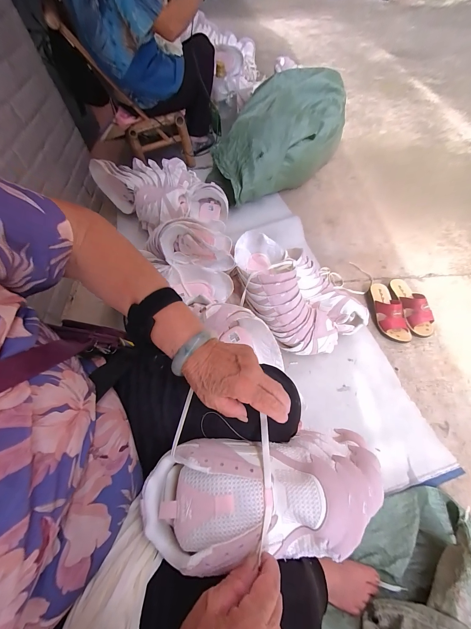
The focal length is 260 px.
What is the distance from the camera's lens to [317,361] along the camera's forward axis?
0.808m

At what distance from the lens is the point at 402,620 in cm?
47.3

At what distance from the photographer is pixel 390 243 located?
3.517 ft

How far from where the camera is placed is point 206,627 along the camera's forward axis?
7.28 inches

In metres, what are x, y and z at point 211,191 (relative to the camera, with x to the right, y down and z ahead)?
(-0.096, -0.489, 1.068)

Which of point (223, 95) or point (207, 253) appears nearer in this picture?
point (207, 253)

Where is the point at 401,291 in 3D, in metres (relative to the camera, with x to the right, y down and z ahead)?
(0.584, -0.077, 0.915)

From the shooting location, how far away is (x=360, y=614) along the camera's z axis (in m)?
0.506

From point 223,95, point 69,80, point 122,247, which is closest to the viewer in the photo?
point 122,247

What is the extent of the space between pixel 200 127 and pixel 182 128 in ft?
0.584

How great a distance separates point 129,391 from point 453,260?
4.136 feet

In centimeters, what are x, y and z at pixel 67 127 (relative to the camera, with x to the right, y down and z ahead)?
(-62.4, -69.0, 100.0)

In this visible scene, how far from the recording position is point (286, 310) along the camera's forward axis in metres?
0.708

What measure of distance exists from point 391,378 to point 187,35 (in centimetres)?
160.5

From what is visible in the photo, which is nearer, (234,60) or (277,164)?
(277,164)

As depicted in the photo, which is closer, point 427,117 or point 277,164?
point 277,164

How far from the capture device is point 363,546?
0.572 meters

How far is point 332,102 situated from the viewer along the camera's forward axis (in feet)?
4.087

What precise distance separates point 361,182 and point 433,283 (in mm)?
607

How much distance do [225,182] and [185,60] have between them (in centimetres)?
50.6

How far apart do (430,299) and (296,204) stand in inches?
28.31

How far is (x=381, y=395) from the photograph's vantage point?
0.759 metres

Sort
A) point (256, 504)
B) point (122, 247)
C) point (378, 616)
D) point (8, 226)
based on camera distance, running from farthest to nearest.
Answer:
point (378, 616)
point (122, 247)
point (256, 504)
point (8, 226)
